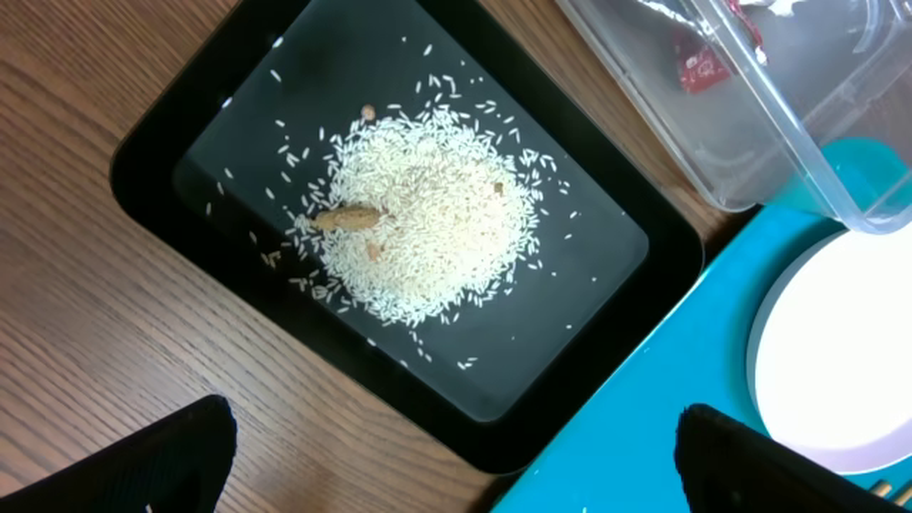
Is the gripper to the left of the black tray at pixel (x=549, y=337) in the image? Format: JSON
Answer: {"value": true}
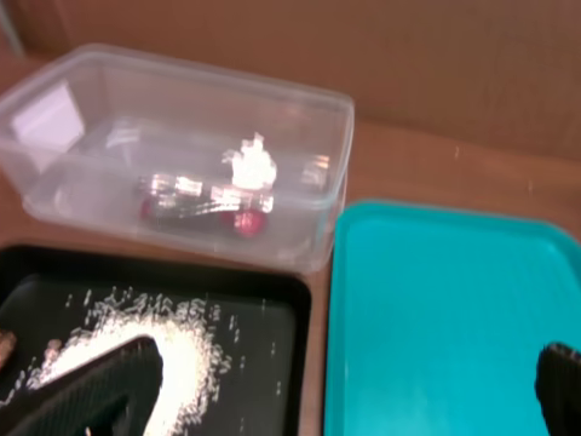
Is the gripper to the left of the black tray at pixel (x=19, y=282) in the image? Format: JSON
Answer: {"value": false}
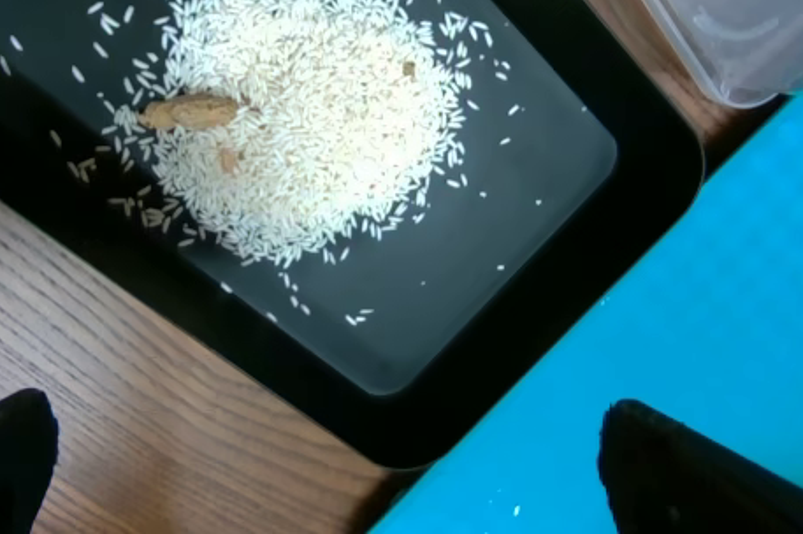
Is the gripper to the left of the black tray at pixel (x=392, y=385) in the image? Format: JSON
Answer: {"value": true}
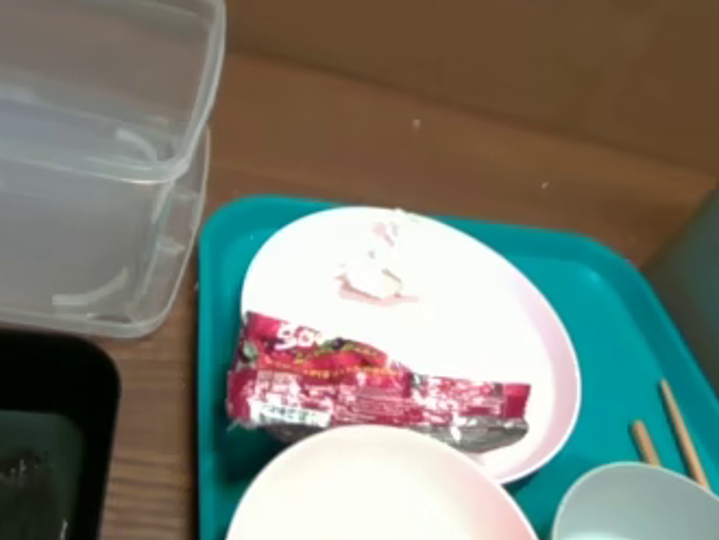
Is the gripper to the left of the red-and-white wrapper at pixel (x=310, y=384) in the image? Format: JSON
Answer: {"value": false}
